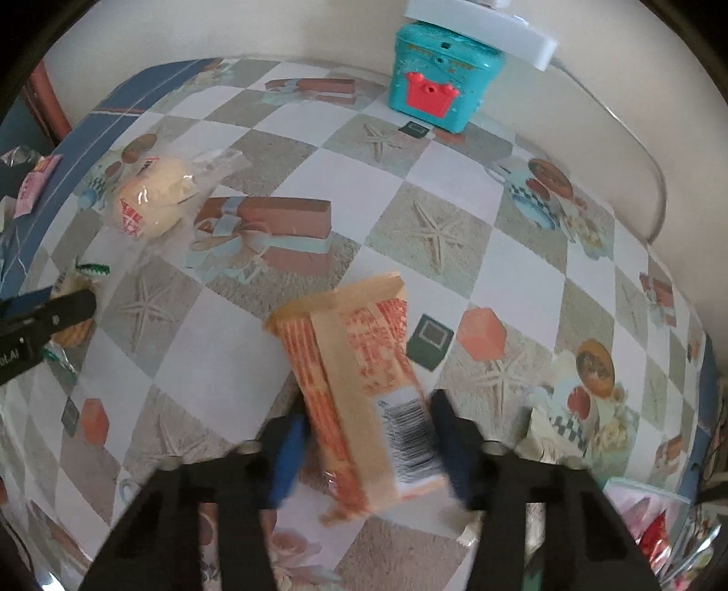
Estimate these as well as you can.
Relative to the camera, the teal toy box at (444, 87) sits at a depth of 15 centimeters.
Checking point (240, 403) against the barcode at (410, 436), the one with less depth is the barcode at (410, 436).
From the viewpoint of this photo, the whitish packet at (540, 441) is 12 centimeters away.
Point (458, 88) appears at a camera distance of 15 centimeters.
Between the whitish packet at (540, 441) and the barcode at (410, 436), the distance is 8 centimeters.
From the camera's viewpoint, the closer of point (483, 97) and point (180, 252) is point (180, 252).
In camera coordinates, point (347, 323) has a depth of 11 centimeters.
